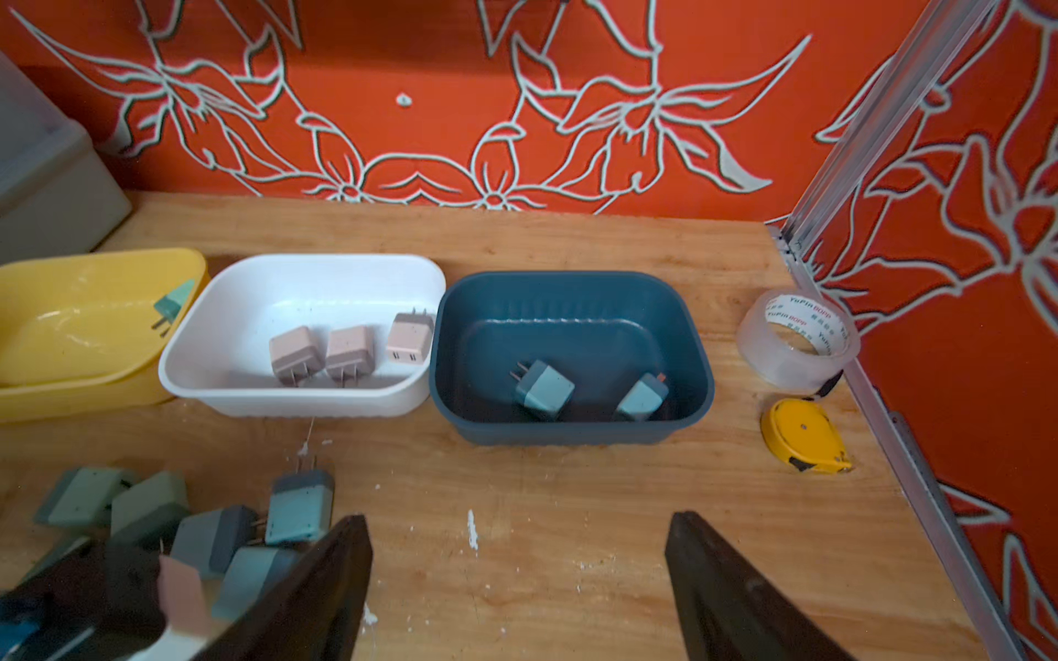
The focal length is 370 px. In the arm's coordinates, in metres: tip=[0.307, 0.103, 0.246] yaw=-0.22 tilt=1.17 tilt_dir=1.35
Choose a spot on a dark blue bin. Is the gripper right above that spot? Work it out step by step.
Dark blue bin: pixel (608, 326)
Where the gripper would land: (517, 618)
Offset right in the image ≈ 0.102 m
Offset up in the image ≈ 0.255 m
Image right, in the arm's axes = (cos(yaw), sin(yaw)) = (cos(-0.22), sin(-0.22)) = (0.976, -0.218)
Image up, in the arm's axes = (-sin(yaw), cos(yaw)) = (0.218, 0.976)
Move = offset right × image right + offset up × image up = 0.102 × (0.976, -0.218) + 0.255 × (0.218, 0.976) = (0.155, 0.227) m
Target = tip + move = (0.307, 0.103) + (0.155, 0.227) = (0.462, 0.330) m
Distance to move = √(0.155² + 0.227²) = 0.275 m
Lined up (within 0.02 m)? 0.275 ≥ 0.02, so no
